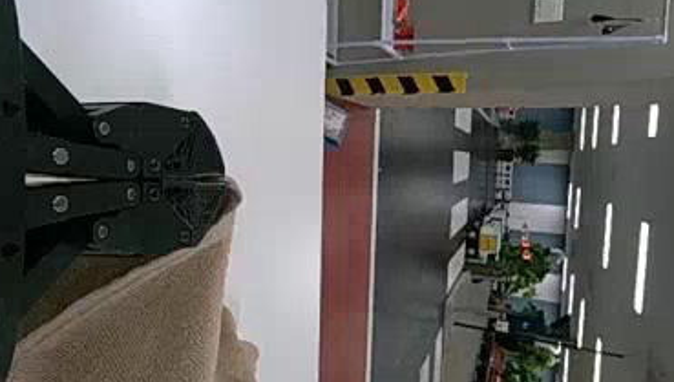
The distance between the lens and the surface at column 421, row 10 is 2.0 meters.
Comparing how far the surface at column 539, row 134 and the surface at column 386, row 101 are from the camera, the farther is the surface at column 539, row 134.
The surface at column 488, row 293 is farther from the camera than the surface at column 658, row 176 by 4.7 meters.
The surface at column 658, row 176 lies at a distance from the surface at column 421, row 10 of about 4.7 meters.
